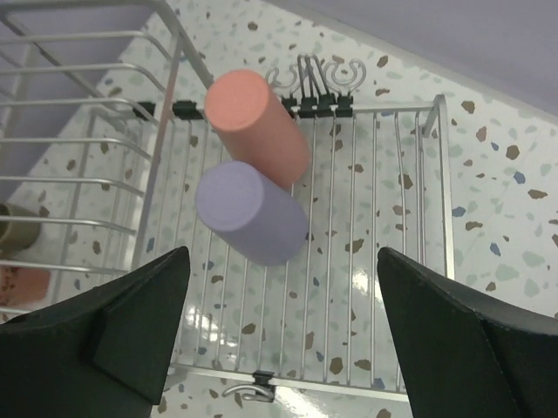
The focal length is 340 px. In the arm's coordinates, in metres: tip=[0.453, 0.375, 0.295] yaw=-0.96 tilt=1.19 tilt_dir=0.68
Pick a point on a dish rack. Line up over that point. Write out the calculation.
Dish rack: at (301, 324)
Where the gripper would land: (325, 297)
Offset right in the picture ~ -0.031 m
Offset up in the picture ~ -0.030 m
Picture right, in the arm's axes = (cos(yaw), sin(yaw)) = (cos(-0.96), sin(-0.96)) = (0.574, -0.819)
Picture up, in the arm's axes = (-sin(yaw), cos(yaw)) = (0.819, 0.574)
Move = offset right * picture right + offset up * picture up = -0.031 * (0.574, -0.819) + (-0.030) * (0.819, 0.574) = (-0.042, 0.008) m
Target = tip + move = (0.453, 0.375) + (-0.042, 0.008) = (0.411, 0.383) m
Length of the move = sqrt((-0.042)**2 + 0.008**2) = 0.043 m
Already lined up (within 0.02 m)? 0.043 >= 0.02, so no
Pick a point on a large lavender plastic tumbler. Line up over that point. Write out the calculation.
Large lavender plastic tumbler: at (241, 205)
Where the gripper would land: (325, 297)
Offset right in the picture ~ -0.053 m
Offset up in the picture ~ 0.060 m
Picture right, in the arm's axes = (cos(yaw), sin(yaw)) = (cos(-0.96), sin(-0.96)) = (0.574, -0.819)
Picture up, in the arm's axes = (-sin(yaw), cos(yaw)) = (0.819, 0.574)
Move = offset right * picture right + offset up * picture up = -0.053 * (0.574, -0.819) + 0.060 * (0.819, 0.574) = (0.019, 0.078) m
Target = tip + move = (0.453, 0.375) + (0.019, 0.078) = (0.472, 0.453) m
Length of the move = sqrt(0.019**2 + 0.078**2) = 0.080 m
Already lined up (within 0.02 m)? 0.080 >= 0.02, so no
